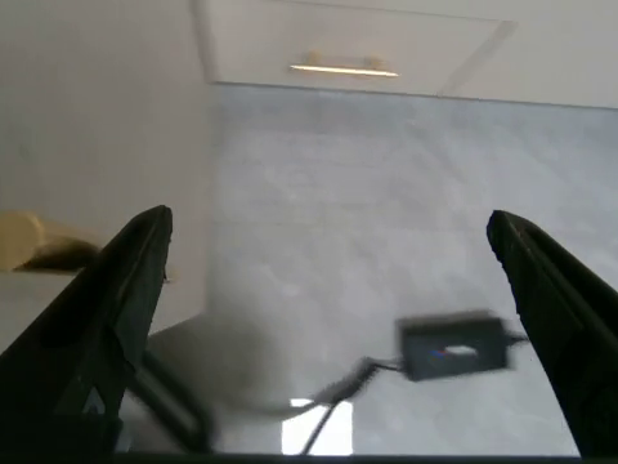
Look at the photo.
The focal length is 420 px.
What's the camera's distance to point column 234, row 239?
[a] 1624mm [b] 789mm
[b] 789mm
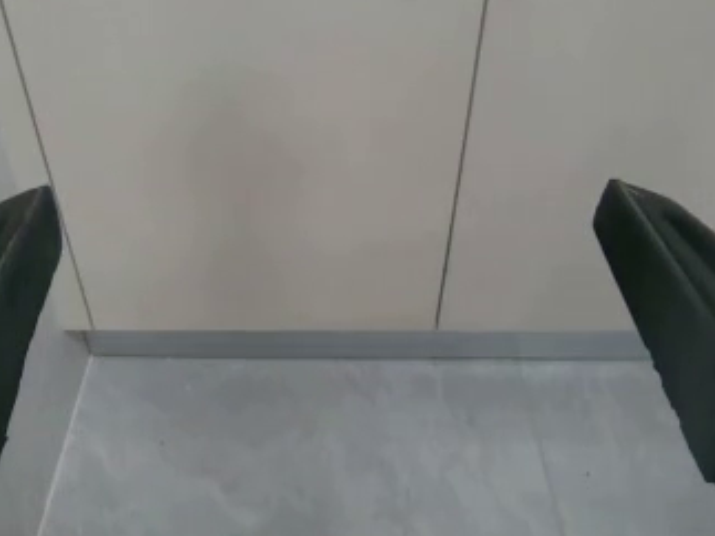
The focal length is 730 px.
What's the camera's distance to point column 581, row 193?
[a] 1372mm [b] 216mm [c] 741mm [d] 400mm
[c] 741mm
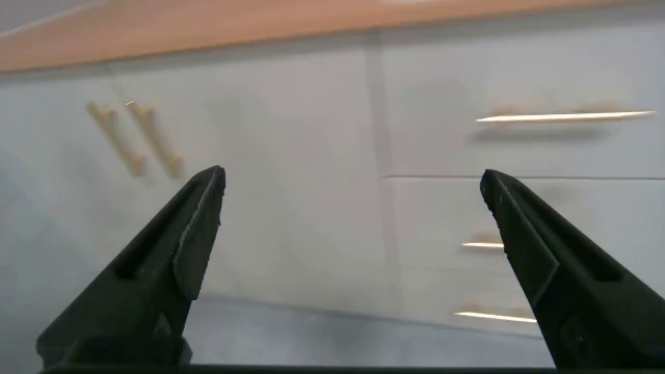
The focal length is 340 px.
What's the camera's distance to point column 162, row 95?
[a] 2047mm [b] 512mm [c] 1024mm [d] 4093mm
[b] 512mm
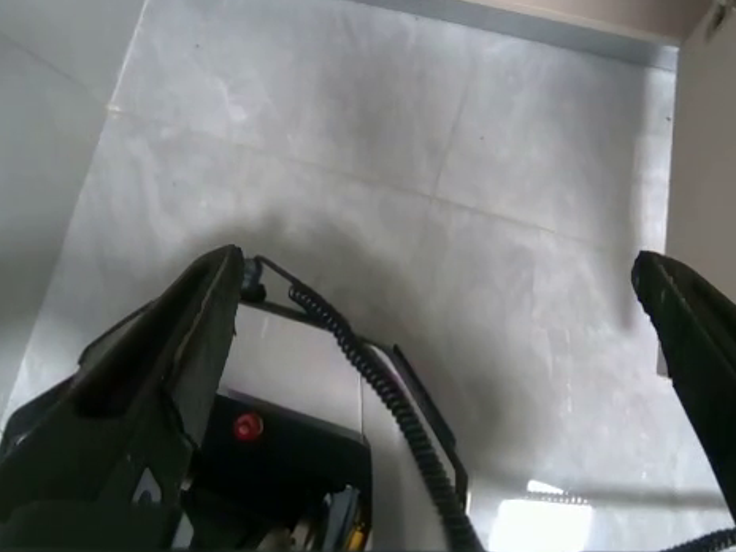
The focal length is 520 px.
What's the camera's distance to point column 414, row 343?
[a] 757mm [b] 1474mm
[a] 757mm
